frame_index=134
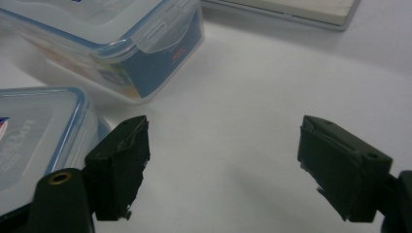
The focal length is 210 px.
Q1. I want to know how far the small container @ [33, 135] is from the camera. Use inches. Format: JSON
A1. {"result_in": 5.0}

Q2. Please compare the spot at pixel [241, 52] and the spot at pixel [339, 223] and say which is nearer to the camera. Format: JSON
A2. {"result": "spot at pixel [339, 223]"}

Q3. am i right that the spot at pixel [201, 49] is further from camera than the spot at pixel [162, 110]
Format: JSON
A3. {"result": true}

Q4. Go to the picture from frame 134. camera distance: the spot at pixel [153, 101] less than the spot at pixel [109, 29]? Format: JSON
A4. {"result": false}

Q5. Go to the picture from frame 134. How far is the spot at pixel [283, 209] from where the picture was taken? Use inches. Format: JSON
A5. {"result_in": 5.3}

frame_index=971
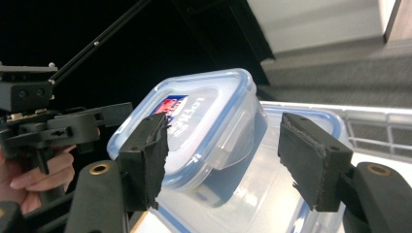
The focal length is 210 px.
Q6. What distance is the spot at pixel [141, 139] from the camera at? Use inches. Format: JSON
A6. {"result_in": 3.1}

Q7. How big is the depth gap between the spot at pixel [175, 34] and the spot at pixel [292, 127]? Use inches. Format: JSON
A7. {"result_in": 51.1}

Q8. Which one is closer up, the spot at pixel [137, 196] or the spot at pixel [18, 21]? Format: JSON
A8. {"result": "spot at pixel [137, 196]"}

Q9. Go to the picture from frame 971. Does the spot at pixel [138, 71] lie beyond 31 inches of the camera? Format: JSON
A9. {"result": true}

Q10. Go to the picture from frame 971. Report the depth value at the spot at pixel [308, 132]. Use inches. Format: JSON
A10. {"result_in": 3.2}

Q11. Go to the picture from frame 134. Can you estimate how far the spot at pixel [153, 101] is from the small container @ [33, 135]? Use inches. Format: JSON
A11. {"result_in": 3.7}

